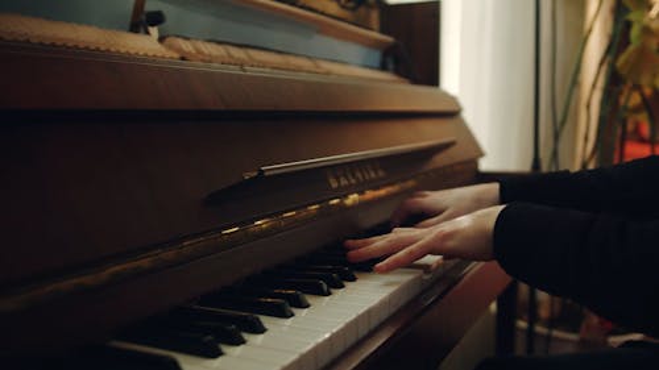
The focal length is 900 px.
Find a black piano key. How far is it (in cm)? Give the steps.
Position in the image: (174, 340)
Endpoints: (121, 333), (220, 349)
Size in the image = sqrt((220 - 121)**2 + (349 - 333)**2) = 100 px
Physical size ~ 8.5 cm
Distance from the camera = focal length * physical size / size in the image = 900 * 8.5 / 100 = 76.5 cm
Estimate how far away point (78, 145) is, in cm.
81.4
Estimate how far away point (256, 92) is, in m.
1.027
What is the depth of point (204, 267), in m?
0.870
